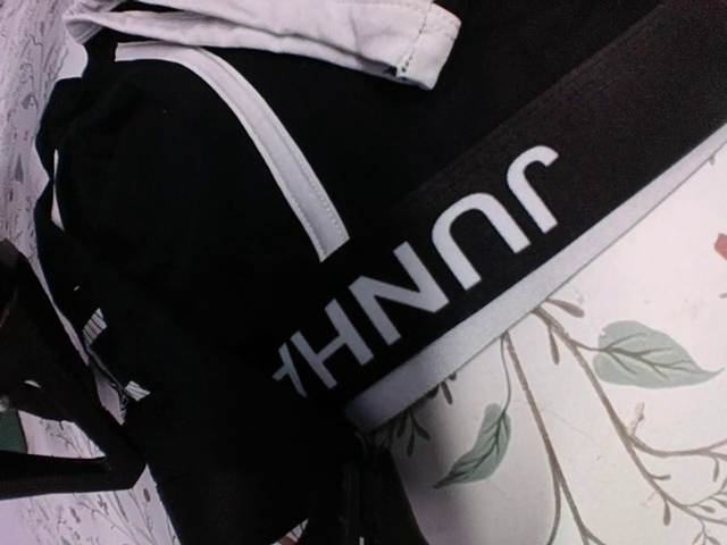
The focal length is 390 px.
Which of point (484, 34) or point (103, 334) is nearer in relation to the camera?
point (484, 34)

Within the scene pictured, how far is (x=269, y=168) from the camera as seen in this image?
10.1cm

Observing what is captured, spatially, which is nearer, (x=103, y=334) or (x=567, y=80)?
(x=567, y=80)

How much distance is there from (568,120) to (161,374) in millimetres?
138

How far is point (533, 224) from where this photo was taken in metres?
0.08

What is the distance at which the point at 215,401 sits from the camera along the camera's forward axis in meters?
0.11

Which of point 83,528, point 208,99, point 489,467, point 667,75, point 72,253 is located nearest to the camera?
point 667,75

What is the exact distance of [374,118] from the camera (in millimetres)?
90

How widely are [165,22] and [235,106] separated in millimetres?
59

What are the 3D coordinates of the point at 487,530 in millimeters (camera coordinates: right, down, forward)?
(34, 70, 83)

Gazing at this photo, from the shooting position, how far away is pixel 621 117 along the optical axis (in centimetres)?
6.8

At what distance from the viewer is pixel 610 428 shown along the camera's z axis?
0.236 feet

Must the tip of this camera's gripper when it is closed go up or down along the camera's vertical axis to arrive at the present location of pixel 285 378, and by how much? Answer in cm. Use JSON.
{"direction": "up", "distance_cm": 2.1}

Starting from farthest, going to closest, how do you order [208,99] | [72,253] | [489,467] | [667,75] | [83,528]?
1. [83,528]
2. [72,253]
3. [208,99]
4. [489,467]
5. [667,75]

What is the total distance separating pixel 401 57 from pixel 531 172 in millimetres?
39

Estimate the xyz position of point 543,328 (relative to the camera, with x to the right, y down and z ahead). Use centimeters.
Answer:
(4.1, 1.4, 7.9)

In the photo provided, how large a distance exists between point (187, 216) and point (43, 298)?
0.08 m

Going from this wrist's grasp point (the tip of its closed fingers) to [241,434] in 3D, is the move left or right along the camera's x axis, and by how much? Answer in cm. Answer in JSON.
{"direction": "left", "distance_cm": 3.5}

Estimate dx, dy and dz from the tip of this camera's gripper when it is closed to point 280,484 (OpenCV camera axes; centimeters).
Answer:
(-2.4, 1.3, 0.8)

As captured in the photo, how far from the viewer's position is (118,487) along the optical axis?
0.11m

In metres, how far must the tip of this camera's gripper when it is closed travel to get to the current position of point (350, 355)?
0.03

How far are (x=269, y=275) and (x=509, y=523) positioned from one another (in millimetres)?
93

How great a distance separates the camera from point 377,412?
0.09 m

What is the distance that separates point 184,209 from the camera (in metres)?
0.12

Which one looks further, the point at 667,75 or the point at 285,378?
the point at 285,378

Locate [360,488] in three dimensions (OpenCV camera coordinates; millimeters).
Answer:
(0, 48, 75)

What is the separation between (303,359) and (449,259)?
0.05 metres
